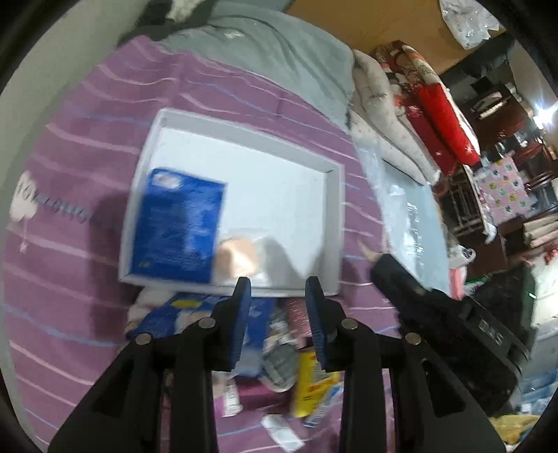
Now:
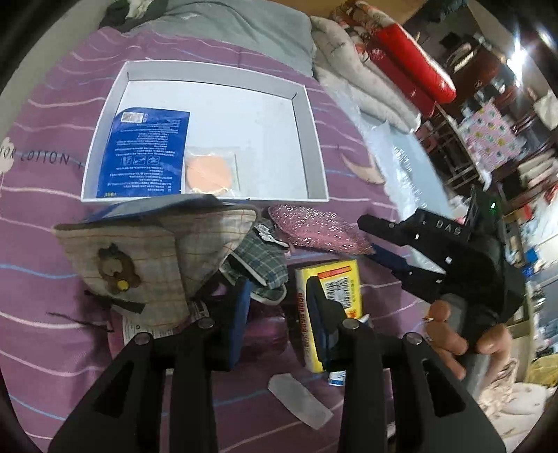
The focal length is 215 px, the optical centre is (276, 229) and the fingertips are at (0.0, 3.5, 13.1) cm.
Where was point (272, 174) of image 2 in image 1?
[293, 260]
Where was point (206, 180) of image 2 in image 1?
[236, 264]
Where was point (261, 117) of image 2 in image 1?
[293, 194]
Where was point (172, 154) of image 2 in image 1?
[206, 233]
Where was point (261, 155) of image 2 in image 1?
[287, 239]
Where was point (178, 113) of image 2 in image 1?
[214, 184]
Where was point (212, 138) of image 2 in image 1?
[244, 215]
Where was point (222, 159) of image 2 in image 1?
[251, 243]
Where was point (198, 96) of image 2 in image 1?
[236, 161]
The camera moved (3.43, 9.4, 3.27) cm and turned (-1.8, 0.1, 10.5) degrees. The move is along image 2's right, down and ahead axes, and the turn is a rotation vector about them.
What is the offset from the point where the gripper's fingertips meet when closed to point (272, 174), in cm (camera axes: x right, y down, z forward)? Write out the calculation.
Match in image 1: (293, 260)
Lens distortion: small
With the camera's turn undone = (293, 260) rotated by (1.8, -0.1, -10.5) degrees = (297, 250)
Parallax in y = 250 - 174 = 76 px
Pixels from centre = 250 - 229 = 21 px
Depth = (focal length * move down - pixels from centre * move ahead) / parallax = (215 * 9.4 - 21 * 3.27) / 76 = (2021 - 68.67) / 76 = 1952.33 / 76 = 25.7 cm
Right of the camera: about -0.5 cm
Down from the camera: about -6.8 cm
Offset = (right, down, depth) - fingertips = (-0.5, -6.8, 25.7) - (0.0, 3.5, 13.1) = (-0.5, -10.3, 12.6) cm
Would closing now pinch that exact spot? no
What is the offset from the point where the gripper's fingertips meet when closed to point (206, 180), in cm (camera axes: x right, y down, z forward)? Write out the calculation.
Match in image 1: (236, 264)
Lens distortion: small
With the camera's turn undone = (236, 264) rotated by (1.8, -0.1, -10.5) degrees = (242, 264)
Parallax in y = 264 - 180 = 84 px
Pixels from centre = 264 - 229 = 35 px
Depth = (focal length * move down - pixels from centre * move ahead) / parallax = (215 * 9.4 - 35 * 3.27) / 84 = (2021 - 114.45) / 84 = 1906.55 / 84 = 22.7 cm
Right of the camera: about -7.8 cm
Down from the camera: about -5.5 cm
Offset = (right, down, depth) - fingertips = (-7.8, -5.5, 22.7) - (0.0, 3.5, 13.1) = (-7.8, -9.0, 9.6) cm
Would closing now pinch that exact spot? no
